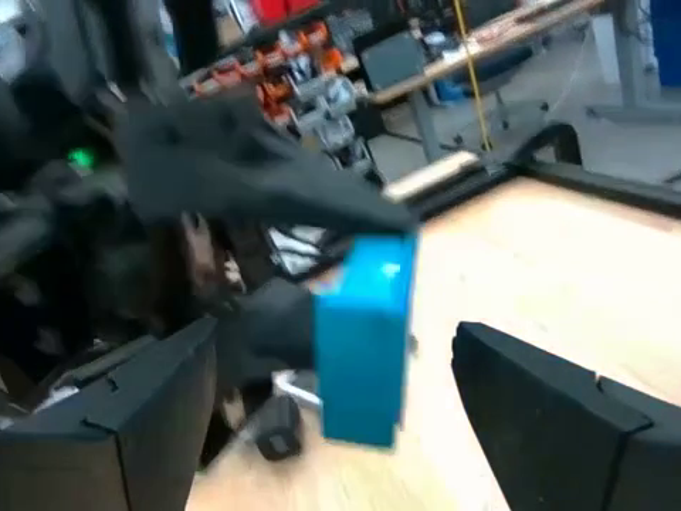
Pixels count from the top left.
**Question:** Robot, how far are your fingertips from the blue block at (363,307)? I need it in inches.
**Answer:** 0.8 inches

